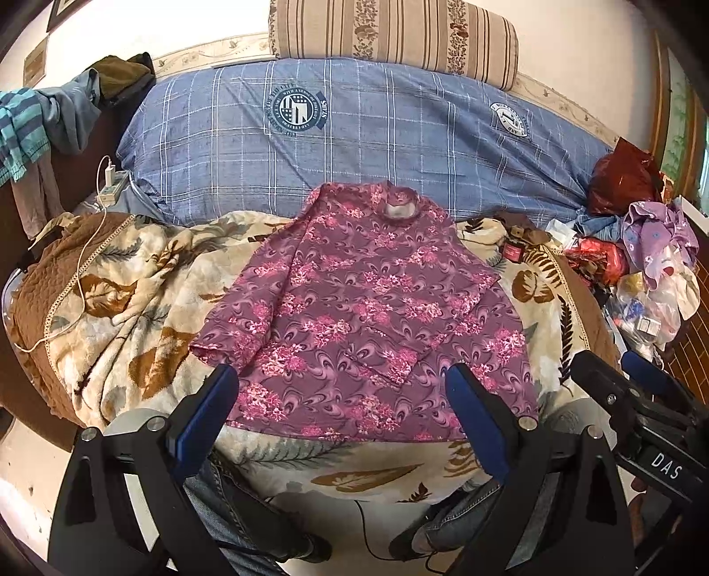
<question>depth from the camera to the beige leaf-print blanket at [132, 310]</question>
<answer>Its depth is about 38.1cm.</answer>
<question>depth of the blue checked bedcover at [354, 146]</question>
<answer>Its depth is about 57.7cm.</answer>
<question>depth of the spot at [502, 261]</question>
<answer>Its depth is about 57.0cm.</answer>
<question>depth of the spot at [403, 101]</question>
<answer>Its depth is about 53.5cm.</answer>
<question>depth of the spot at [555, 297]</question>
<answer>Its depth is about 45.9cm.</answer>
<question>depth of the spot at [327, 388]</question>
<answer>Its depth is about 32.7cm.</answer>
